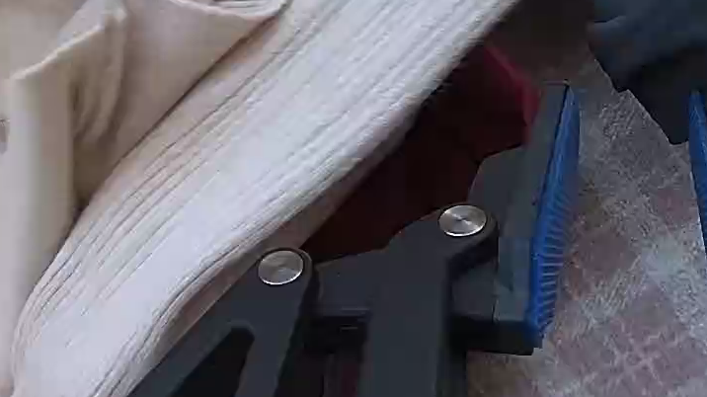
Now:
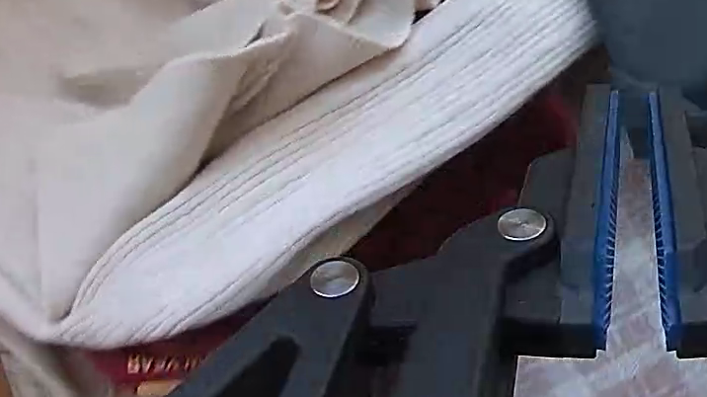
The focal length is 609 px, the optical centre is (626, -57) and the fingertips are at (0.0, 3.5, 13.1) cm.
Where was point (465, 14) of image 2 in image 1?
out of view
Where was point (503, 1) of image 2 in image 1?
out of view
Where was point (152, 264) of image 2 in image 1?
[63, 329]
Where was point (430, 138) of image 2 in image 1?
[322, 140]
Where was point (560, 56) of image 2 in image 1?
out of view
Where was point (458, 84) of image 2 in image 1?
[357, 52]
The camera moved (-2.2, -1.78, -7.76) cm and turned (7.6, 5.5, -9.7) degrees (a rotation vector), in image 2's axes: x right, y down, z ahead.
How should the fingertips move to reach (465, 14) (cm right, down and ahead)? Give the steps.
In image 1: out of view, so can't triangulate
Estimated depth: about 21.4 cm
Right of the camera: about -5.8 cm
Down from the camera: about 2.6 cm
Offset = (right, down, depth) - fingertips = (-5.8, 2.6, 21.4) - (0.0, 3.5, 13.1) = (-5.8, -0.9, 8.3) cm
Between the fingers? no
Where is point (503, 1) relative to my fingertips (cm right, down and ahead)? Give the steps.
In image 1: out of view, so can't triangulate
Estimated depth: about 21.9 cm
Right of the camera = (x - centre x) * depth / focal length = (503 - 626) * 21.9 / 609 = -4.4 cm
Down from the camera = (y - centre y) * depth / focal length = (1 - (-57)) * 21.9 / 609 = 2.1 cm
Offset = (right, down, depth) - fingertips = (-4.4, 2.1, 21.9) - (0.0, 3.5, 13.1) = (-4.4, -1.4, 8.8) cm
Between the fingers? no
